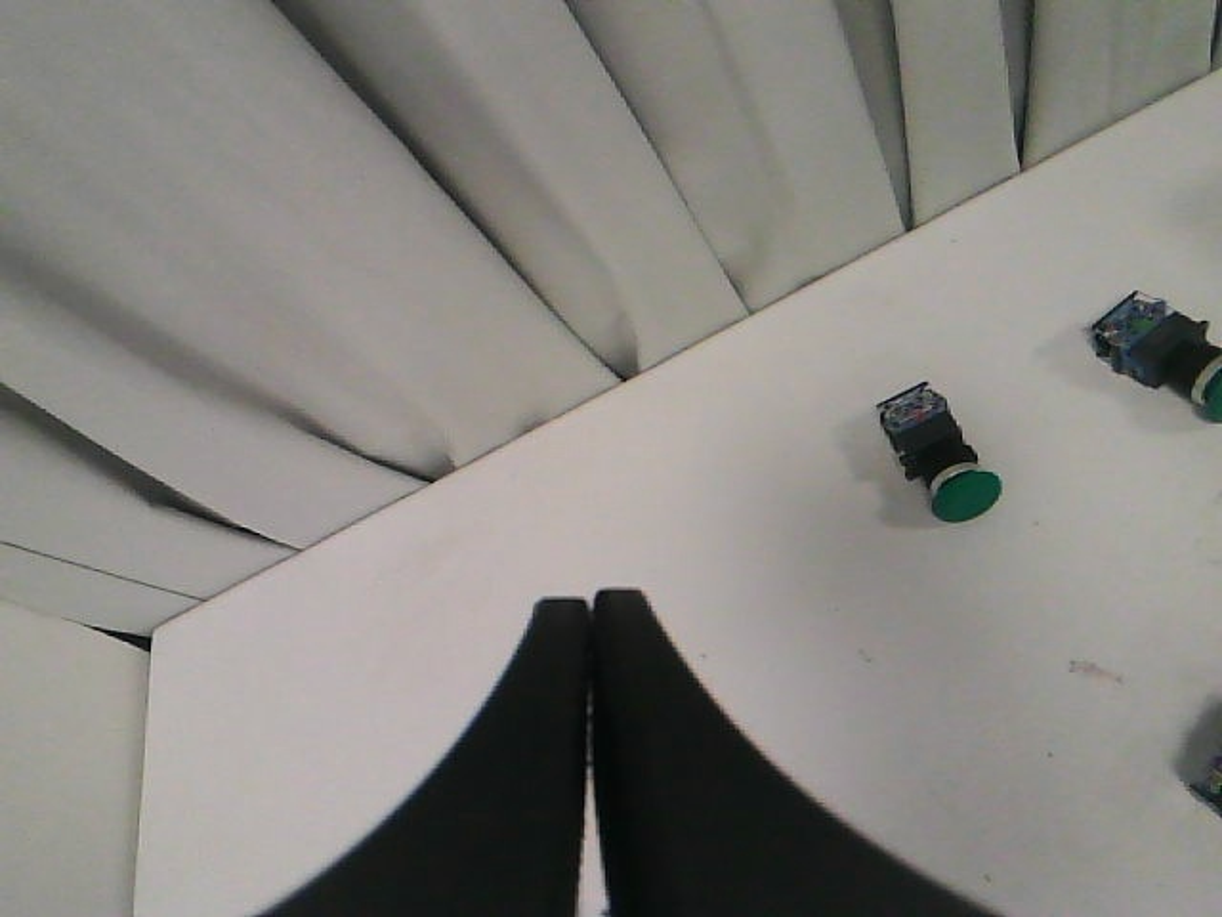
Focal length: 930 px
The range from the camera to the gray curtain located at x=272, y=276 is 0.492 metres.
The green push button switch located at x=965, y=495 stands 0.032 metres high.
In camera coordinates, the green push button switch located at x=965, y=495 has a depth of 0.503 metres.
